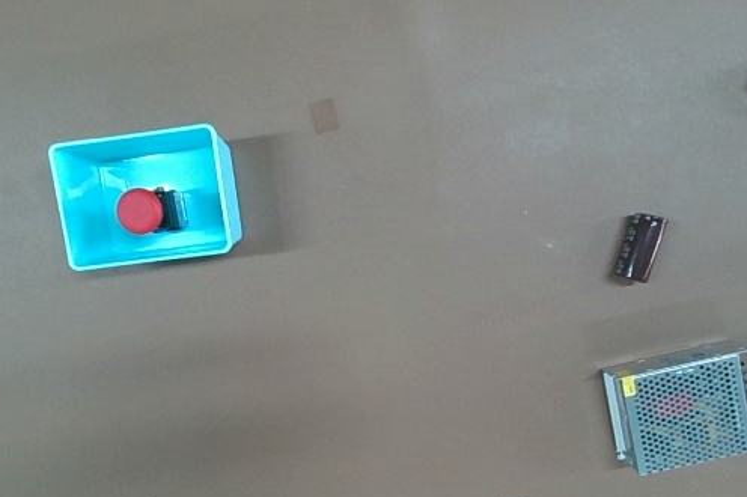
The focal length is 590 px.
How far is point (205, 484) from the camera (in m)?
0.595
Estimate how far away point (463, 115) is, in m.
0.542
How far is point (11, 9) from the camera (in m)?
0.539
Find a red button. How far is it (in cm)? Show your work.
Location: (139, 207)
Opposite edges: (116, 211), (161, 211)
Apparent size = 161 - 116 = 45 px
Real size ~ 3.8 cm
Depth = focal length * real size / apparent size = 590 * 3.8 / 45 = 49.8 cm
